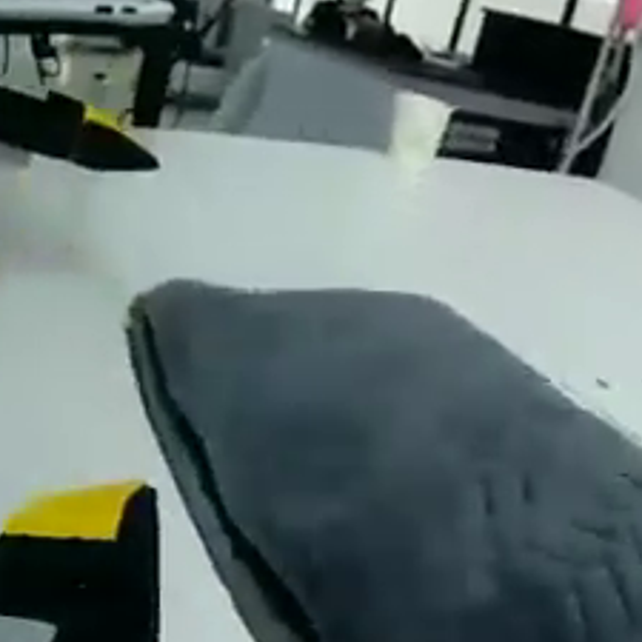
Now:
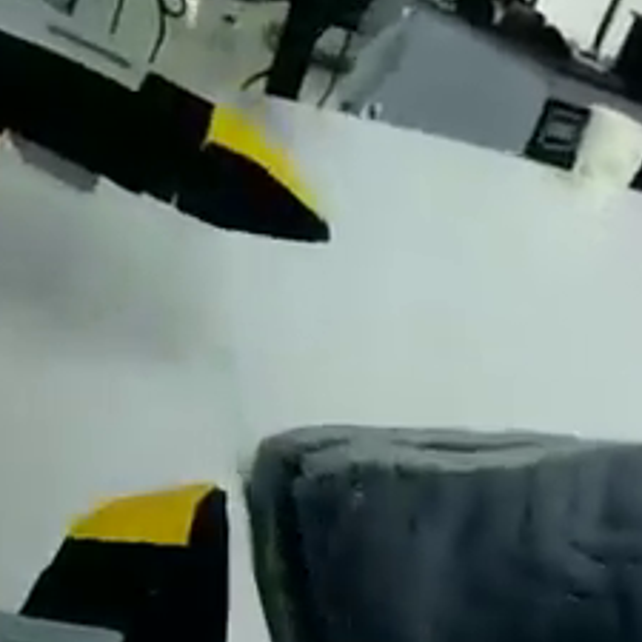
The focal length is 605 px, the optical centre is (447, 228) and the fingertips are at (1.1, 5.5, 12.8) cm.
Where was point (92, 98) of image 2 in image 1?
[23, 109]
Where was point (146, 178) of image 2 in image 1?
[61, 149]
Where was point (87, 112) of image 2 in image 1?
[22, 117]
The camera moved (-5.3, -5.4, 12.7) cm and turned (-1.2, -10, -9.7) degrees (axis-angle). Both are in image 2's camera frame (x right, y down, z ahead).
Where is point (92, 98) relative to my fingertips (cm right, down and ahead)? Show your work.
In image 1: (23, 109)
Lens distortion: too large to triangulate
Estimated depth ≈ 14.3 cm
Right of the camera ≈ -9.8 cm
Down from the camera ≈ -3.6 cm
Offset = (right, down, depth) - fingertips = (-9.8, -3.6, 14.3) - (1.1, 5.5, 12.8) = (-10.9, -9.1, 1.5) cm
Would closing now pinch that exact spot? no
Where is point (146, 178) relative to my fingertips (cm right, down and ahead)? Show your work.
In image 1: (61, 149)
Lens distortion: too large to triangulate
Estimated depth ≈ 16.1 cm
Right of the camera ≈ -8.8 cm
Down from the camera ≈ -1.5 cm
Offset = (right, down, depth) - fingertips = (-8.8, -1.5, 16.1) - (1.1, 5.5, 12.8) = (-9.9, -7.0, 3.3) cm
Would closing now pinch that exact spot? no
